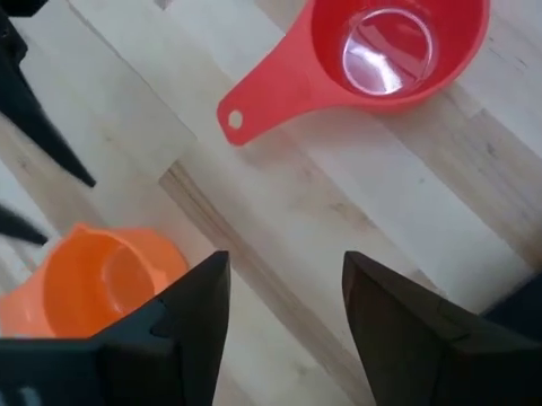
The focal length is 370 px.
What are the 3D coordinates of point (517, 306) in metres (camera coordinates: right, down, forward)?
(0.123, 0.051, 0.186)

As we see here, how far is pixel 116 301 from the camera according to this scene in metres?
0.264

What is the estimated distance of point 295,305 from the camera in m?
0.237

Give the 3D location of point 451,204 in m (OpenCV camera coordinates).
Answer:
(0.102, 0.001, 0.213)

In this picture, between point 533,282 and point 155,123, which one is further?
point 155,123

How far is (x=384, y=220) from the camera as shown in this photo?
222 mm

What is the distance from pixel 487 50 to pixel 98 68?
0.829 feet

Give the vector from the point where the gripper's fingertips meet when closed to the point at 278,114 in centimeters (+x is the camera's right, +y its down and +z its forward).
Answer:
(-0.2, -6.6, 8.4)

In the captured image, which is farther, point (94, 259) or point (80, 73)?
point (80, 73)

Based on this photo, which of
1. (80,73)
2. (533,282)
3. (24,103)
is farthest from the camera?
(80,73)

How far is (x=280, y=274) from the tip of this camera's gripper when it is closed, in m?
0.132

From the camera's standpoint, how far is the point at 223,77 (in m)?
0.243

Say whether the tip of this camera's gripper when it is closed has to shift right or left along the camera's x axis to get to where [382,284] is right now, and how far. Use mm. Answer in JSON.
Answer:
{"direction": "right", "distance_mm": 19}

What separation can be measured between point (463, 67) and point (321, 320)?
0.526 ft

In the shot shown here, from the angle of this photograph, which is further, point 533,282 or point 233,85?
point 233,85

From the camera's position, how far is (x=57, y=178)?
0.277m

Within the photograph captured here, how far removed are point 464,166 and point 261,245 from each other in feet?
0.422

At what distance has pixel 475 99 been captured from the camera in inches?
8.22

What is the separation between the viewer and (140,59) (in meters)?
0.256

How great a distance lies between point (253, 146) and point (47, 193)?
0.171 m

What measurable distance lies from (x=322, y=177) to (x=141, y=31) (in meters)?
0.164

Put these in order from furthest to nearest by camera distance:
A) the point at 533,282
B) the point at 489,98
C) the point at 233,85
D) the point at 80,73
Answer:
the point at 80,73
the point at 233,85
the point at 489,98
the point at 533,282

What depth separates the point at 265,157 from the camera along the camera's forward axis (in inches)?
9.37

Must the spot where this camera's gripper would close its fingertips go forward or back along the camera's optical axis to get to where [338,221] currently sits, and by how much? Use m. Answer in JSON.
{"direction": "forward", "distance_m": 0.119}

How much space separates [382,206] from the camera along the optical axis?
222 millimetres

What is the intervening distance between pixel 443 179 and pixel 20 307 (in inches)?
10.74

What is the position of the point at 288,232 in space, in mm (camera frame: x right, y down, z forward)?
(11, 19, 236)
